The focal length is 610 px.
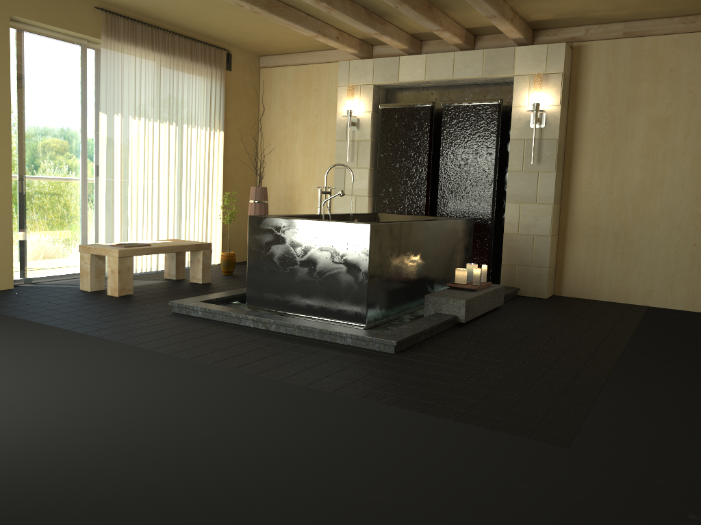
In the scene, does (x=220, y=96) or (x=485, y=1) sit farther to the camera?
(x=220, y=96)

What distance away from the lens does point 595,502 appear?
195 centimetres

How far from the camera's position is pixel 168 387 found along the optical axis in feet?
9.47

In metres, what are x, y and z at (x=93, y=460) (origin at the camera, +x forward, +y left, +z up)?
(2.10, 0.89, -0.72)

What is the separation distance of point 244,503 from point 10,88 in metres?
4.66

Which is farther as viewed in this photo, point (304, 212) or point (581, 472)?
point (304, 212)

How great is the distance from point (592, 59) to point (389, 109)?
2.09m

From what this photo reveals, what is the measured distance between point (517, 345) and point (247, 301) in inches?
80.3

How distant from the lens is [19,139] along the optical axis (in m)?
5.39

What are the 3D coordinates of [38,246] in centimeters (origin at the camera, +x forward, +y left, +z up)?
(563, 289, 6)

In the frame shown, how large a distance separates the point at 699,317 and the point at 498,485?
13.5 feet

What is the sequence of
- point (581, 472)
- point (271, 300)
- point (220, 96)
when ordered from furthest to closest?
point (220, 96) → point (271, 300) → point (581, 472)

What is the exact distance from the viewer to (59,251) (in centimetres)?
582

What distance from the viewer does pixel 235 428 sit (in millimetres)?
2423

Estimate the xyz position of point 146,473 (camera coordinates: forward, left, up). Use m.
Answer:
(2.02, 0.68, -0.73)

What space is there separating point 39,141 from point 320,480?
15.8ft

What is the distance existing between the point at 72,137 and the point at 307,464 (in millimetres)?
4841

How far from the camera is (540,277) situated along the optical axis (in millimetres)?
5915

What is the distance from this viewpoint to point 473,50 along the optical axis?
610cm

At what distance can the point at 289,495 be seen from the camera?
1916 millimetres

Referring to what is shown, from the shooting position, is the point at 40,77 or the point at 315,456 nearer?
the point at 315,456

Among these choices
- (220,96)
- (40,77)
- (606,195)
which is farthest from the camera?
(220,96)

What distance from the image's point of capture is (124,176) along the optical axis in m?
6.14
